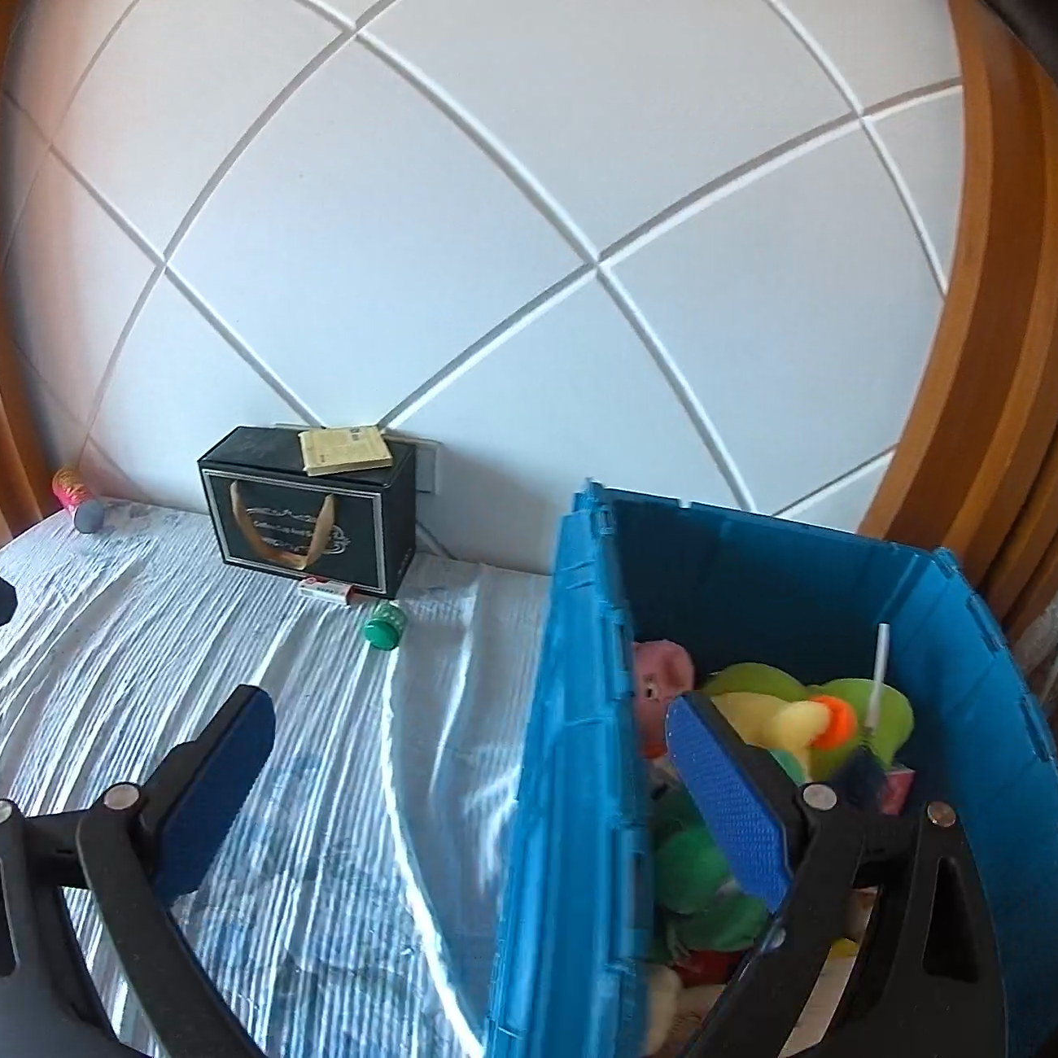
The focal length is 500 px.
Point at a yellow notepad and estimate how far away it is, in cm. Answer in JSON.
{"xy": [356, 446], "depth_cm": 60.8}
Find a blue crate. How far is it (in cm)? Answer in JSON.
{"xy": [732, 585], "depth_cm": 38.5}
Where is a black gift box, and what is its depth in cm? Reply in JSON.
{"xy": [279, 519], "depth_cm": 62.6}
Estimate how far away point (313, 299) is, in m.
0.56
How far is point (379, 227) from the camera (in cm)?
49.6
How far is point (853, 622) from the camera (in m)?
0.39
